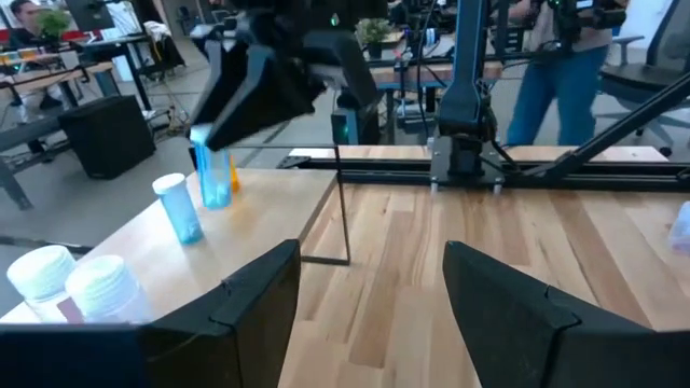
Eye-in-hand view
Compared with the jaws, the white cap located at (39,271) is off to the left.
The forward distance from the fingertips along the tool axis to the bluish bottle located at (211,161) is 16.5 centimeters.
The forward distance from the fingertips along the tool axis to the white cap located at (39,271) is 9.0 centimeters.
